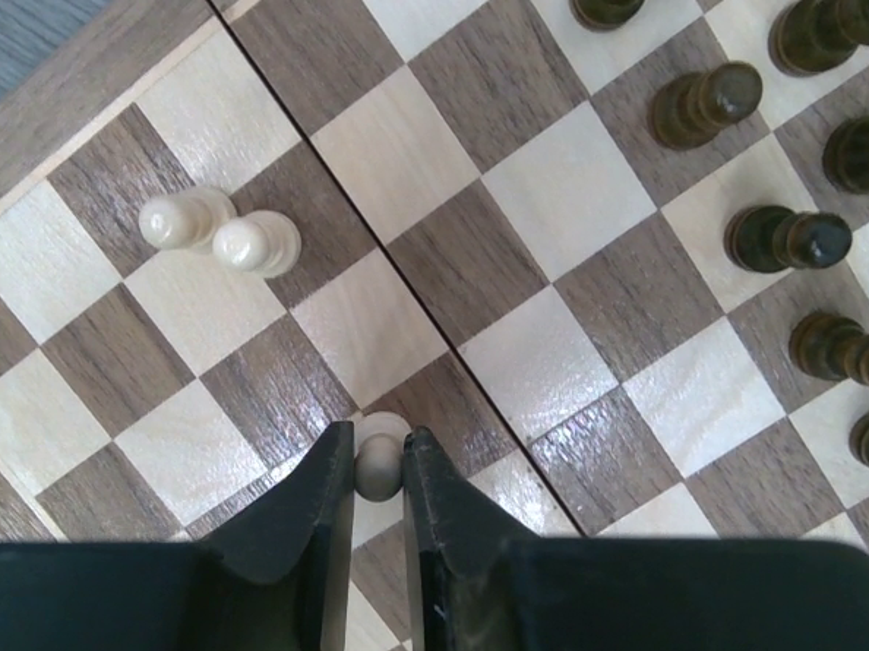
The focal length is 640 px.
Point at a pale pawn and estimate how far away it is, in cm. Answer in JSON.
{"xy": [183, 215], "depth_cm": 12.9}
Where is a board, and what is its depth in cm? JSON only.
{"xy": [97, 384], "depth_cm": 16.5}
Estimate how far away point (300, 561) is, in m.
0.066
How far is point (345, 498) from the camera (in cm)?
10.6
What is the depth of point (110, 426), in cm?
16.7
